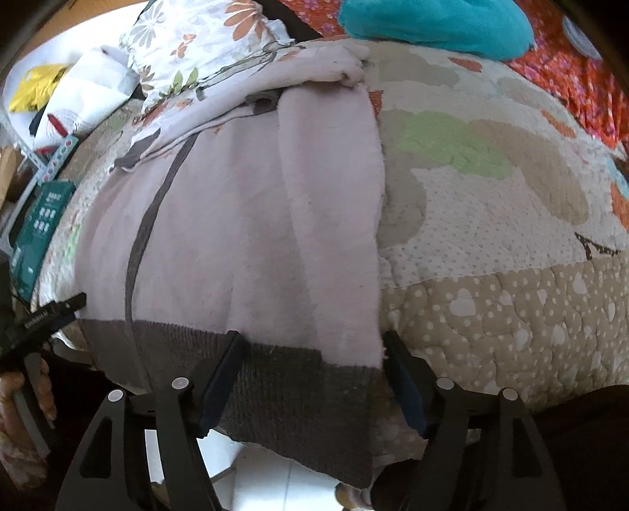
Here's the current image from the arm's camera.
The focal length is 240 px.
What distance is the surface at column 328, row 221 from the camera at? Around 12.5 centimeters.
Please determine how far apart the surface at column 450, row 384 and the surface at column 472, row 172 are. Around 13.4 centimeters.
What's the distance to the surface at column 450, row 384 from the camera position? Around 6.8 centimeters.
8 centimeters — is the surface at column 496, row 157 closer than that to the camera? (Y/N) N.
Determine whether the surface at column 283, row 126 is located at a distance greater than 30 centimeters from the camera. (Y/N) N.
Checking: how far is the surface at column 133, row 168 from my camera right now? Around 27.1 centimeters.
